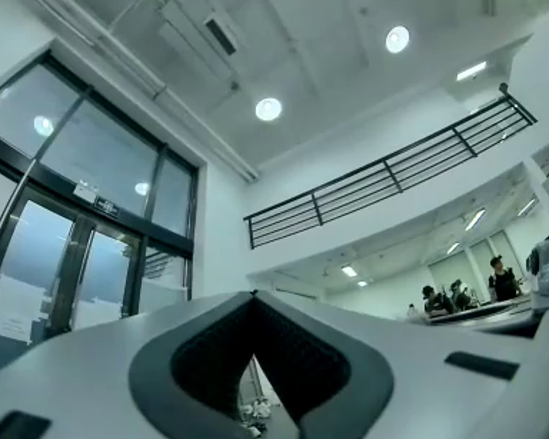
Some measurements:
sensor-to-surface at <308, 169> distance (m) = 4.86
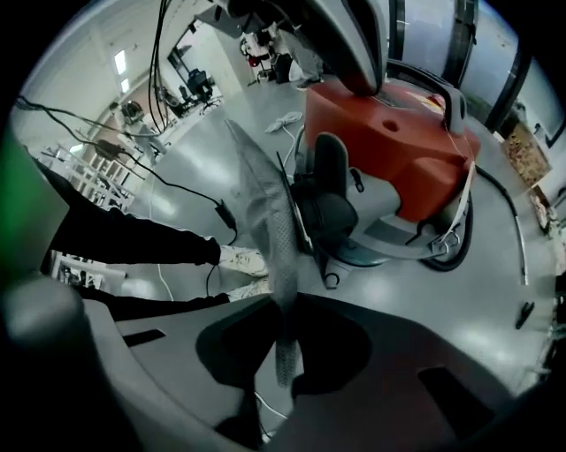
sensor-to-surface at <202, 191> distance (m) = 0.80
